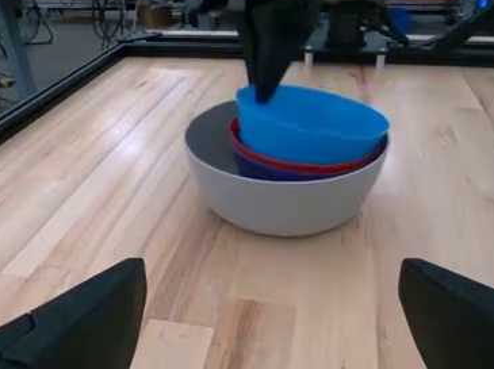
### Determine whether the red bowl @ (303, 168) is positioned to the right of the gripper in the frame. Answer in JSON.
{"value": true}

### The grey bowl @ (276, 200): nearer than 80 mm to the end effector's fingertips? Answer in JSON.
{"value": false}

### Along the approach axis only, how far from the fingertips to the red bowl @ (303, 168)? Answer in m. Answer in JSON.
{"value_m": 0.194}

